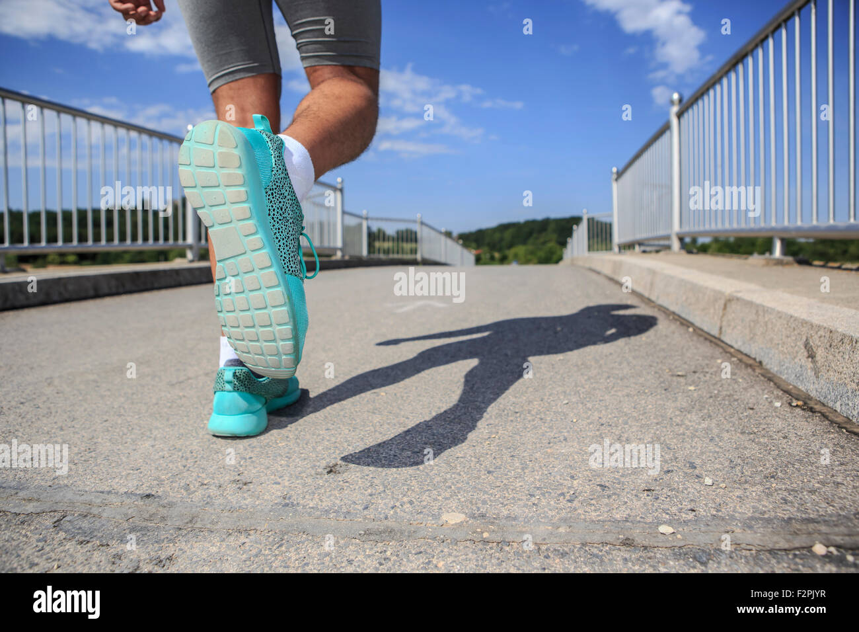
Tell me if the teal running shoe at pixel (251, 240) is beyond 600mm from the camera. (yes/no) Yes
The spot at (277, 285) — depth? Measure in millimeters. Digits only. 795
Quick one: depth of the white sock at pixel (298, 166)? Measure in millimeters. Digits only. 848
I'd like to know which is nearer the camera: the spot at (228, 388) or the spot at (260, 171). spot at (260, 171)
